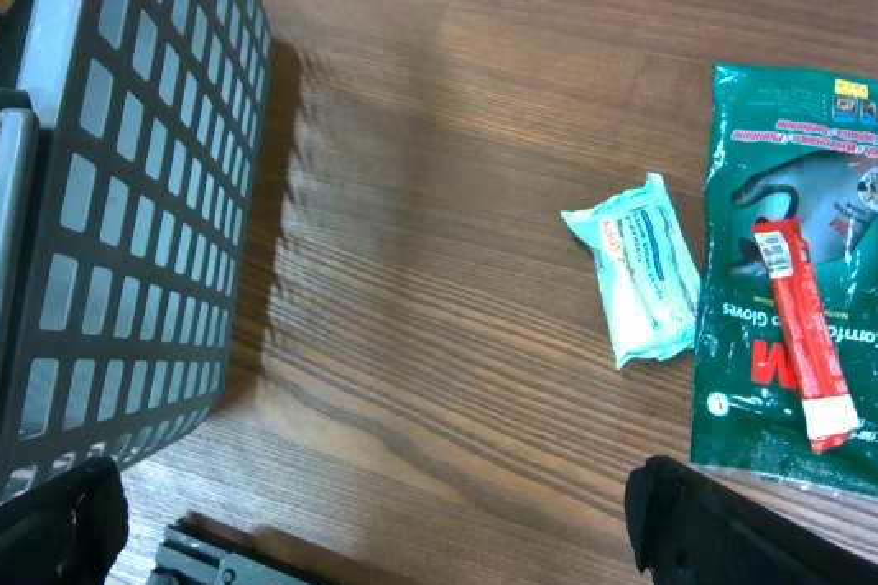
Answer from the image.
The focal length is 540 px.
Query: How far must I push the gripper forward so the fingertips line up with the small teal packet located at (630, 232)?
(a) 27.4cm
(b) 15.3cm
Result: a
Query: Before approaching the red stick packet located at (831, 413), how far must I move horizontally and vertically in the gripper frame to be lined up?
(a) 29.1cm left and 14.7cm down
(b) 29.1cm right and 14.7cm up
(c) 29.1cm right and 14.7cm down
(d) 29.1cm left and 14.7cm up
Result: c
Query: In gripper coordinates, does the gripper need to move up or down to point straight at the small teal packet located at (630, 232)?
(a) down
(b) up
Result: a
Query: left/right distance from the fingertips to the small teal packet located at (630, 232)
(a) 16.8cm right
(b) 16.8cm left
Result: a
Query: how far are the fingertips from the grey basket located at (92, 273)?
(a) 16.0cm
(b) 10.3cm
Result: a
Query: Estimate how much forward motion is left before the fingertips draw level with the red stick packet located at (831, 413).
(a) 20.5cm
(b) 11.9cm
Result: a
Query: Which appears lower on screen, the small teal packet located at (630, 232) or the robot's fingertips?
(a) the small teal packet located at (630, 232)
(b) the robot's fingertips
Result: b
